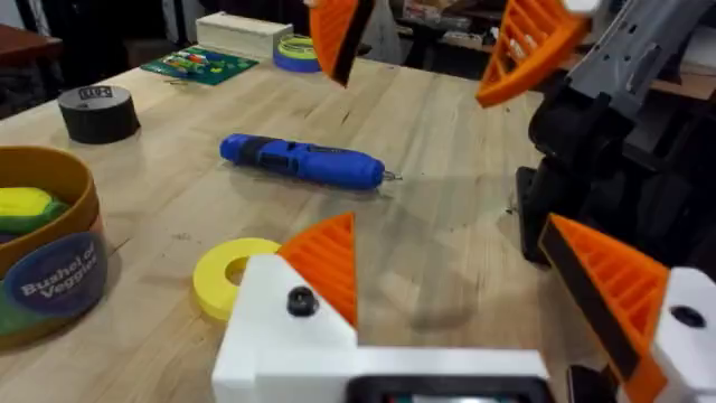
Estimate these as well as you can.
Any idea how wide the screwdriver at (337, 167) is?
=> Maybe 44 mm.
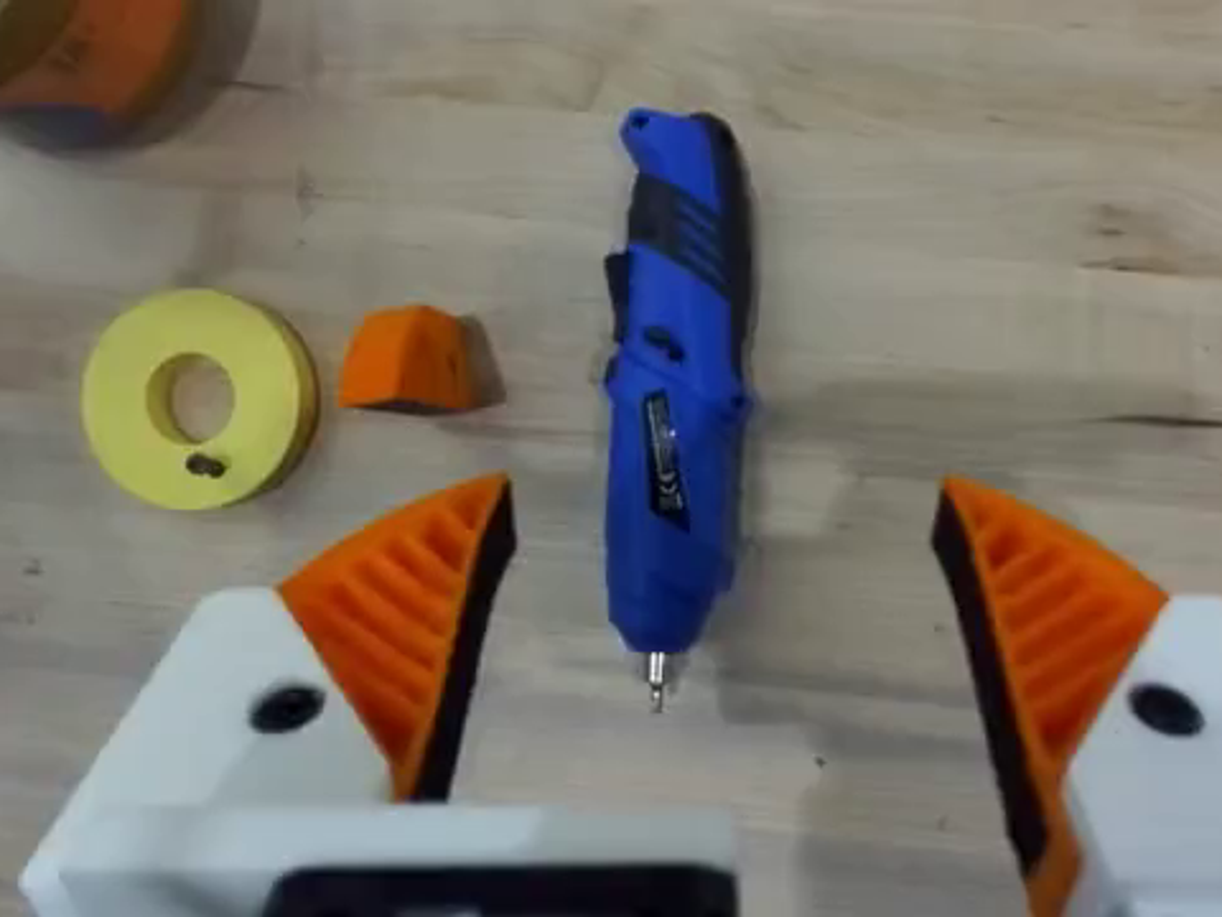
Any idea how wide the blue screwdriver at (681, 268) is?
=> Maybe 51 mm.
